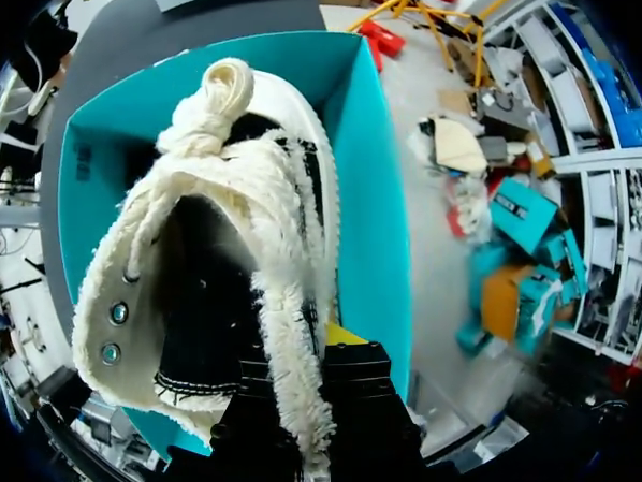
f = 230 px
Question: When you look at this photo, can you tell me which of the two, pixel (305, 45) or pixel (453, 218), is positioned farther away from the camera that took it?
Answer: pixel (453, 218)

Question: Kindly provide the distance between pixel (379, 253) and pixel (492, 356).
Answer: roughly 208.7 centimetres

Question: depth check: pixel (418, 378) vs pixel (492, 356), which is farther
Answer: pixel (492, 356)

Question: By what amount is pixel (427, 82) deeper than pixel (379, 253)?
Answer: roughly 90.2 centimetres

Question: Can you tell how far pixel (412, 242) is from the camera?
Answer: roughly 110.9 centimetres

Question: Give me the direct distance from pixel (418, 378) to pixel (305, 45).
Answer: roughly 153.7 centimetres

Question: In the actual world, pixel (427, 82) is how far from pixel (453, 218)?
Answer: roughly 89.3 centimetres

